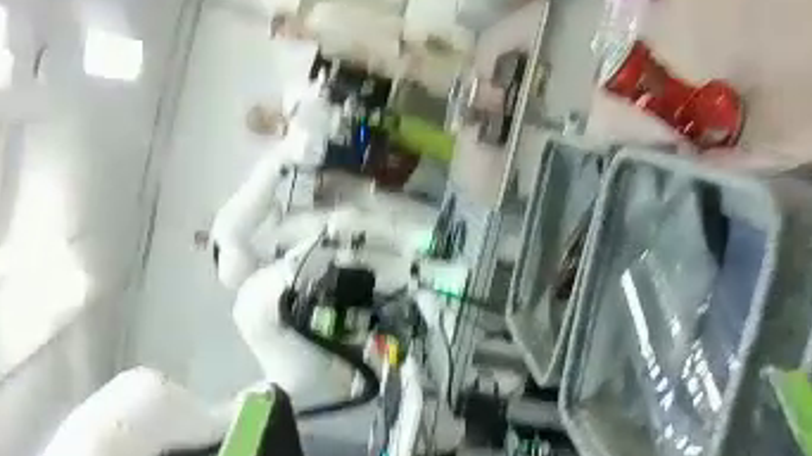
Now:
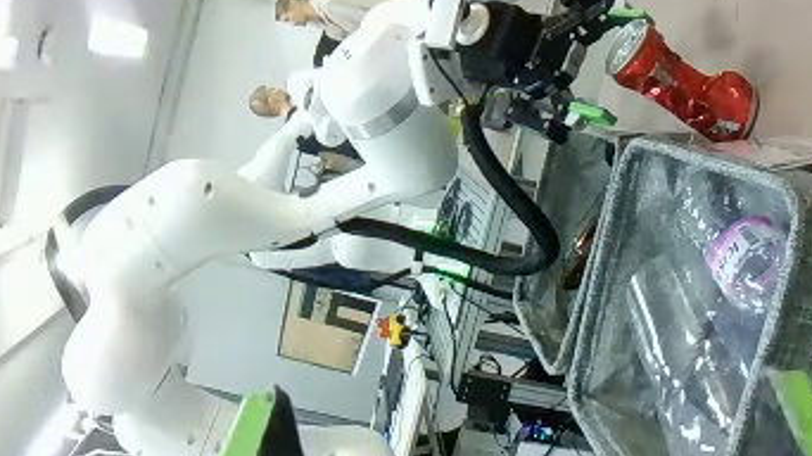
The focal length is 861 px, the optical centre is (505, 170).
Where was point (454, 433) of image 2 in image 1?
[452, 453]
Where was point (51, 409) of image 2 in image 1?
[49, 433]
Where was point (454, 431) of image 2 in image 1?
[452, 450]
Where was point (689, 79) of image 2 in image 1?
[676, 89]
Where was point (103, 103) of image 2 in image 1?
[99, 121]
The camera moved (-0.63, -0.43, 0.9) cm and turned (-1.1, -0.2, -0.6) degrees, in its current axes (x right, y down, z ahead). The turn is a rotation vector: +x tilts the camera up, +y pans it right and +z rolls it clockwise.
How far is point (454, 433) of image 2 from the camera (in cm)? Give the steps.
Match in image 1: (452, 453)
Lens distortion: too large to triangulate
Estimated depth ≈ 264.5 cm
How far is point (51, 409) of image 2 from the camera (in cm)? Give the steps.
Match in image 1: (49, 433)
Lens distortion: too large to triangulate
Estimated depth ≈ 409.3 cm
